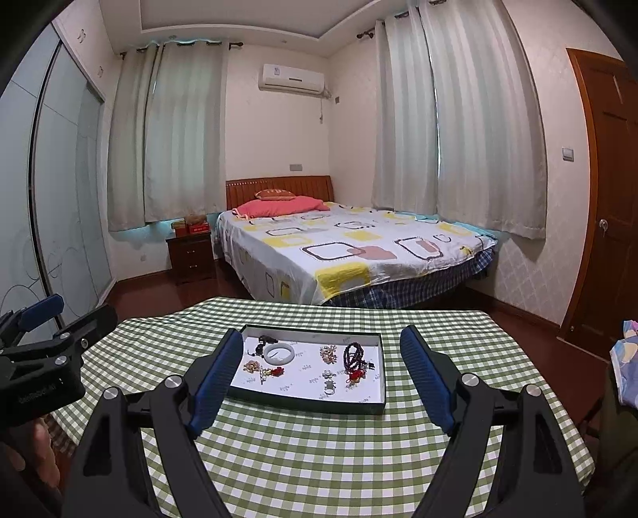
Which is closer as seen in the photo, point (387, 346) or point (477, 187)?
point (387, 346)

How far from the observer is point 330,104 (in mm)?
2773

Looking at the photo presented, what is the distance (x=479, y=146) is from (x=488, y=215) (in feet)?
1.635

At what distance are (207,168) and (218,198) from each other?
0.356 metres

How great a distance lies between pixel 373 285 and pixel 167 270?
2402mm

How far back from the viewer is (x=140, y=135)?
1679 millimetres

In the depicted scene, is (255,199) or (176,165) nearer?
(176,165)

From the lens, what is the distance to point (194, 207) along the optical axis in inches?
89.05

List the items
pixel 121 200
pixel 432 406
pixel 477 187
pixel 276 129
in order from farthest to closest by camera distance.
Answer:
pixel 276 129, pixel 121 200, pixel 477 187, pixel 432 406

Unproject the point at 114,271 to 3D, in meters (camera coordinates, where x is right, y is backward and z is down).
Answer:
(-2.302, -1.977, 0.049)

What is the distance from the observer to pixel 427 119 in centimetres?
161.8

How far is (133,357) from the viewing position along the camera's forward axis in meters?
0.452

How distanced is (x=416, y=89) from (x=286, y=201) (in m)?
1.704

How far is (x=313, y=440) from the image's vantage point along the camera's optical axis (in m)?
0.311

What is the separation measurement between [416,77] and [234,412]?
97.35 inches

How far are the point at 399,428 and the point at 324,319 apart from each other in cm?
40.8

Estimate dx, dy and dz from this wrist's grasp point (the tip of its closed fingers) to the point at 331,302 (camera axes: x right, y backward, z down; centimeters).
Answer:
(2.9, -67.3, 7.8)

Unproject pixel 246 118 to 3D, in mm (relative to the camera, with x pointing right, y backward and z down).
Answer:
(-877, -2364, -1727)

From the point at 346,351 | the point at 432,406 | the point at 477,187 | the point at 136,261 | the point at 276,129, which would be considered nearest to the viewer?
the point at 432,406

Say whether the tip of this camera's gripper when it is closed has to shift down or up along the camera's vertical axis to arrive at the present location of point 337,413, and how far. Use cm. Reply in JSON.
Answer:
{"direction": "down", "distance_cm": 21.1}

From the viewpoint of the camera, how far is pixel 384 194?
2.269 meters

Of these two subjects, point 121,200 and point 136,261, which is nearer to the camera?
point 121,200

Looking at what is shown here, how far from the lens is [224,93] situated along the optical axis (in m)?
2.016

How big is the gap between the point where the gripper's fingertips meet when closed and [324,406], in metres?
0.299

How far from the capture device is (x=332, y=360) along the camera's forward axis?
1.630ft

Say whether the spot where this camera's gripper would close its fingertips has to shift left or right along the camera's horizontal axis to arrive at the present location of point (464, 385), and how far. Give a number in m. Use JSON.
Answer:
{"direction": "right", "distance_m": 0.051}

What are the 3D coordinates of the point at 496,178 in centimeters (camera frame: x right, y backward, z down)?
(119.4, -128.2, -61.0)
